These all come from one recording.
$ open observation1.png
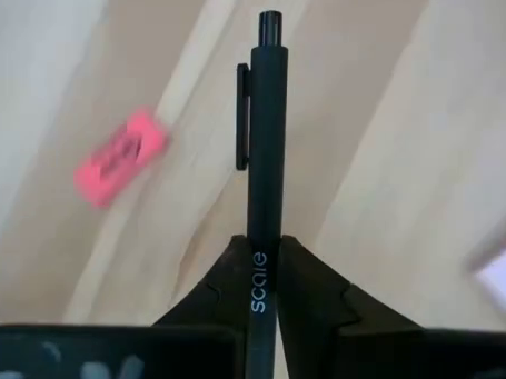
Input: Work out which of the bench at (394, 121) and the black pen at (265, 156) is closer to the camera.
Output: black pen
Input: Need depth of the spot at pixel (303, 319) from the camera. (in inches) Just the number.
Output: 2.8
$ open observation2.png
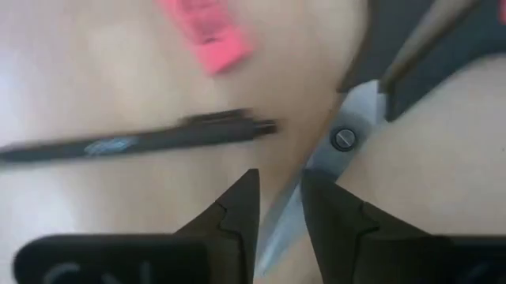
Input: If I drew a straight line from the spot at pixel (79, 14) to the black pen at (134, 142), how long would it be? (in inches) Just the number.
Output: 2.4
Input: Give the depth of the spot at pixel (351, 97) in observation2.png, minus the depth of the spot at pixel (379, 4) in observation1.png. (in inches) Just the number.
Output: -2.9
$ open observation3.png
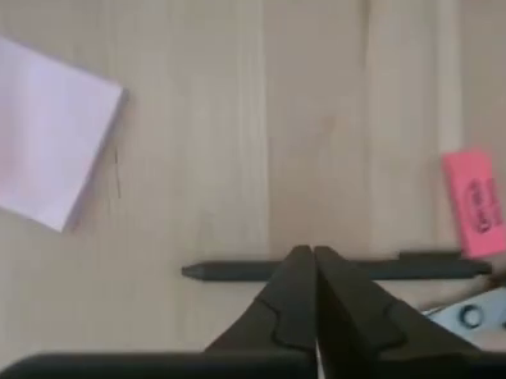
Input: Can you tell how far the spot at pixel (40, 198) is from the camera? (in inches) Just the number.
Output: 8.0
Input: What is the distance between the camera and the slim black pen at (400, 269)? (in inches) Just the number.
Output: 7.6
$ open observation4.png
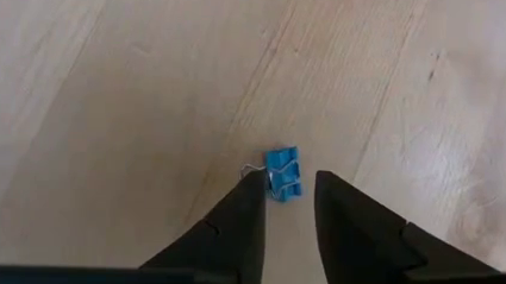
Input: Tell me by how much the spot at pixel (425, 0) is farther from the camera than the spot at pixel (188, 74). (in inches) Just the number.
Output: 1.1
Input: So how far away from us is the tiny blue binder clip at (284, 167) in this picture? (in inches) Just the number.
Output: 4.7
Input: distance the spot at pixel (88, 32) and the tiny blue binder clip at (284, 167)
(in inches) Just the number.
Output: 2.7
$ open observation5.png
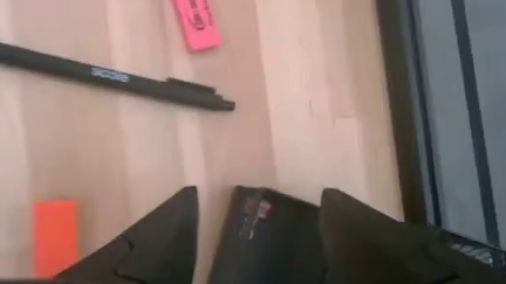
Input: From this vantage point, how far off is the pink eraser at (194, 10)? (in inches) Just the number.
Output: 8.8
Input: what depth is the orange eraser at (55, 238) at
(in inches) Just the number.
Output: 7.2
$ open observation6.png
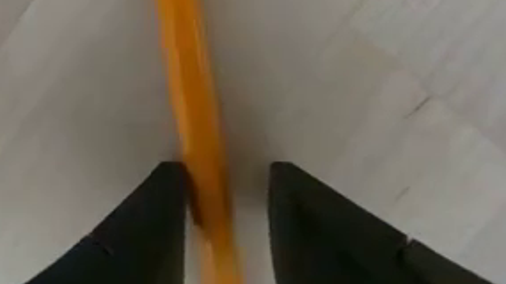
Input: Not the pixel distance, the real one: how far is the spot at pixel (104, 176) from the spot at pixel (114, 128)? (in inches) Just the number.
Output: 0.4
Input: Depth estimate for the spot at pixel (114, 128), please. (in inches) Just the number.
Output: 4.0
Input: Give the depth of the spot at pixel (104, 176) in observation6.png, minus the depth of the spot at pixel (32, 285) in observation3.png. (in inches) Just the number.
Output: -4.1
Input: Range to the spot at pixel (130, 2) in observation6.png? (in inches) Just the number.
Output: 3.8
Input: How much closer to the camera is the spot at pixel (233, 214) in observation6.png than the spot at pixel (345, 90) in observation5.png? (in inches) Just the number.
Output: 6.4
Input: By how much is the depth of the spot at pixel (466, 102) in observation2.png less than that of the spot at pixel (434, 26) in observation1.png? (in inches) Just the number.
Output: 2.9
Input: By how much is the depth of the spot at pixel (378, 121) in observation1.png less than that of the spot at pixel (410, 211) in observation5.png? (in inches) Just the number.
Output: 4.3
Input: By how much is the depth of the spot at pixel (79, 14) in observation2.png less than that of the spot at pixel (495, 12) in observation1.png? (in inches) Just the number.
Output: 2.4
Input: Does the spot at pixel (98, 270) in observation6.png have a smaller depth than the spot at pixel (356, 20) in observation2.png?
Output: Yes.
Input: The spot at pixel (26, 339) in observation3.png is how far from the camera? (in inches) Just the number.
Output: 8.1
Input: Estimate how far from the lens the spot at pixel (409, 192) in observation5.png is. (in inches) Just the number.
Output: 11.1
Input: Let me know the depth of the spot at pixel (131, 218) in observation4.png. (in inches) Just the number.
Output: 4.2
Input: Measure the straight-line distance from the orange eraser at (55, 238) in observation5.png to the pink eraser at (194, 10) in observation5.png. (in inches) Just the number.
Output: 5.8
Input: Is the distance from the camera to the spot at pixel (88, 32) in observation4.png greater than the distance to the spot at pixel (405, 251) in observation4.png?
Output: Yes.
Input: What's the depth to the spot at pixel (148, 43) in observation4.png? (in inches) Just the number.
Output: 4.2
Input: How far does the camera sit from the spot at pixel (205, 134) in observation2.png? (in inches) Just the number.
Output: 4.3
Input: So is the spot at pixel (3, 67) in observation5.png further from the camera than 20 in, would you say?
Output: No.
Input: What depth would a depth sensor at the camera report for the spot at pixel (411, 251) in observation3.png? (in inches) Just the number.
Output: 7.7
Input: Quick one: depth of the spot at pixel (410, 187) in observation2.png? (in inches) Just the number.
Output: 4.3
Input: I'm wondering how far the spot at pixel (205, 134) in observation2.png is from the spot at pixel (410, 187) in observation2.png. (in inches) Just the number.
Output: 3.6
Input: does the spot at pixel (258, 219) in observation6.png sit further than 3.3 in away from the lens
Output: Yes.
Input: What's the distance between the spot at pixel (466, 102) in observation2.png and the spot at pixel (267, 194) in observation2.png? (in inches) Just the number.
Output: 3.5
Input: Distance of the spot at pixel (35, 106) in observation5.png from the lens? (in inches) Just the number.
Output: 7.4
